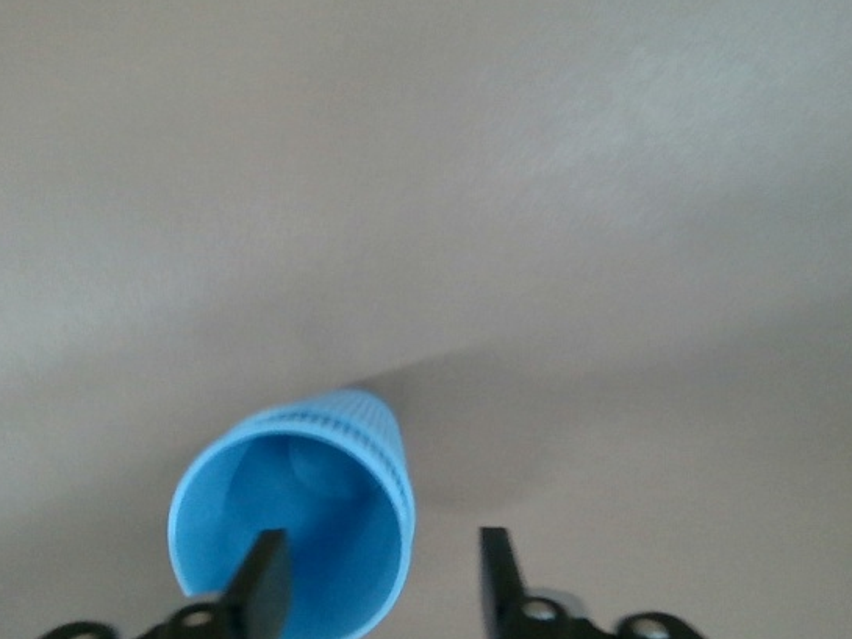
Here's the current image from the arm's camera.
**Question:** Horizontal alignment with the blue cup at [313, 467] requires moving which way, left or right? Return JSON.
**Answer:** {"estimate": "left"}

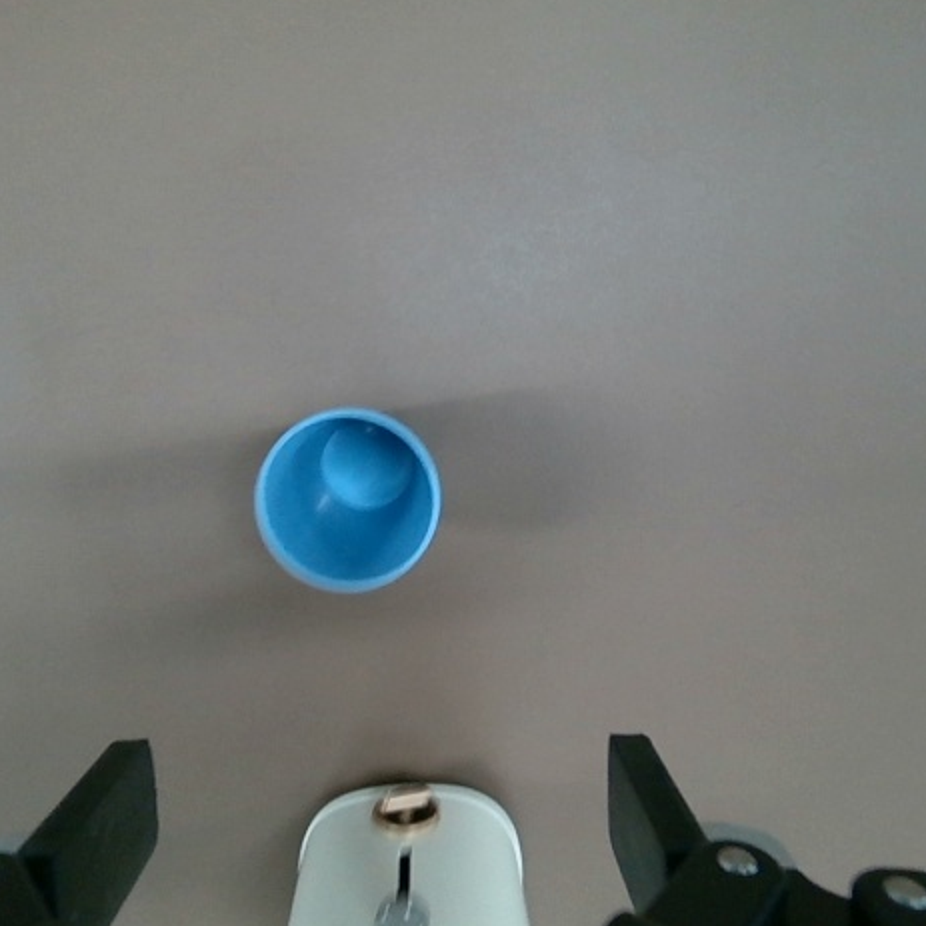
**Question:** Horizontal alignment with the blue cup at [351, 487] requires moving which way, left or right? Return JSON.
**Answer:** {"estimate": "left"}

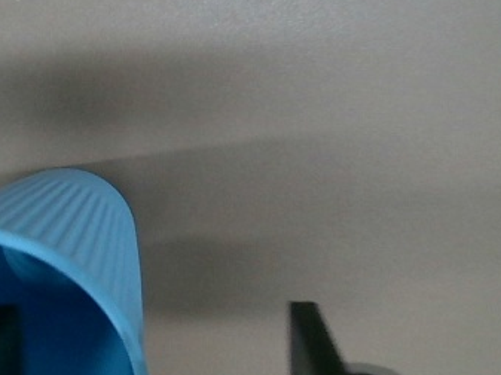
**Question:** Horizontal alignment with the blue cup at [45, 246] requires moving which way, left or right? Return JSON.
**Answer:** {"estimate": "left"}

